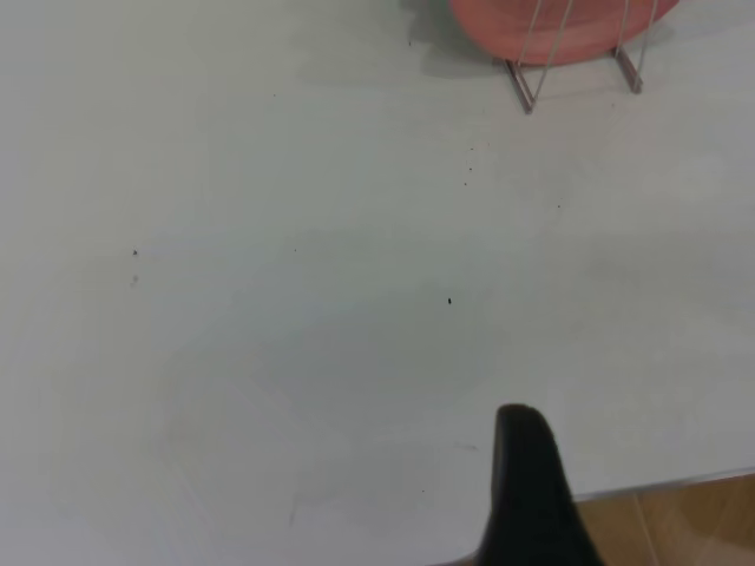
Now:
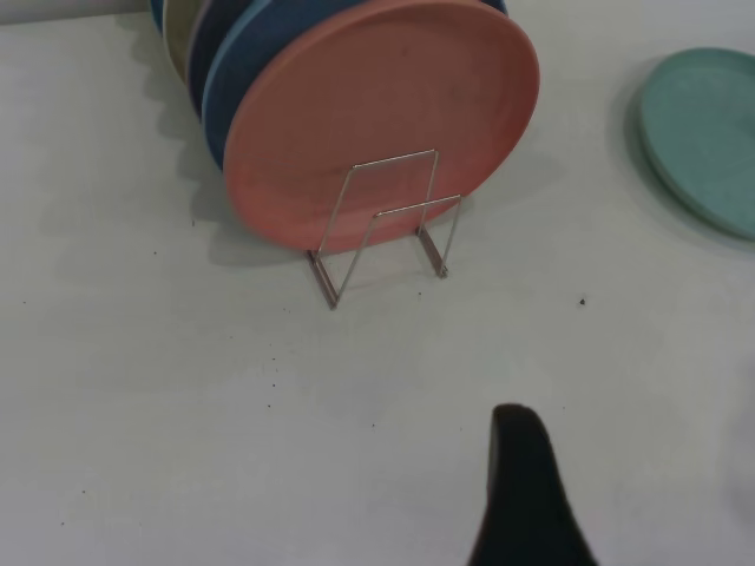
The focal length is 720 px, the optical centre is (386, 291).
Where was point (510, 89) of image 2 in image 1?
out of view
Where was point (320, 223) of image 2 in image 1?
[521, 35]
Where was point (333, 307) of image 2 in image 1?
[528, 112]
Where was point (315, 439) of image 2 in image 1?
[505, 212]
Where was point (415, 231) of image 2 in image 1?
[613, 52]
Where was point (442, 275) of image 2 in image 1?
[637, 90]
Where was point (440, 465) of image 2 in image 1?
[621, 243]
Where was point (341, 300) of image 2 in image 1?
[536, 106]
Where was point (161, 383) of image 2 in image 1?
[377, 161]
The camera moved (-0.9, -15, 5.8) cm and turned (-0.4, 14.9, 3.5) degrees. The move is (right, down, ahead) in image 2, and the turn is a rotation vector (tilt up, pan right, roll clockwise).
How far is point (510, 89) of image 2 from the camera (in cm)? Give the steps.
In image 1: out of view, so can't triangulate
Depth by eye ≈ 44.3 cm
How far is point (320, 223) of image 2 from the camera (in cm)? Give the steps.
In image 1: (521, 35)
Lens distortion: small
Without the rotation = (521, 35) rotated by (0.4, -14.9, -3.5) degrees = (316, 30)
Disparity in y = 30 − 223 = -193 px
Pixels from centre = 30 − 291 = -261 px
Depth = (focal length × move down − pixels from centre × move ahead) / disparity = (720 × (-15) − (-261) × 5.8) / (-193) = (-10800 − (-1513.8)) / (-193) = -9286.2 / (-193) = 48.1 cm
